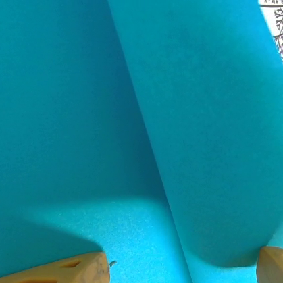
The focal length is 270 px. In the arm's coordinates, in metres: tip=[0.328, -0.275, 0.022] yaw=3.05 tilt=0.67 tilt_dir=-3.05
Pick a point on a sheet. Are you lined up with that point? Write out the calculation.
Sheet: at (199, 135)
Where the gripper would land, going straight down: (162, 246)
Gap right in the picture ≈ 0.008 m
Gap up in the picture ≈ 0.045 m
Picture right, in the arm's axes = (cos(yaw), sin(yaw)) = (cos(3.05), sin(3.05)) = (-0.996, 0.091)
Picture up, in the arm's axes = (-sin(yaw), cos(yaw)) = (-0.091, -0.996)
Move = gap right × picture right + gap up × picture up = 0.008 × (-0.996, 0.091) + 0.045 × (-0.091, -0.996) = (-0.012, -0.044) m
Goal = tip + move = (0.328, -0.275) + (-0.012, -0.044) = (0.316, -0.319) m
Distance to move = √((-0.012)² + (-0.044)²) = 0.046 m
Lined up (within 0.02 m)? 0.046 ≥ 0.02, so no
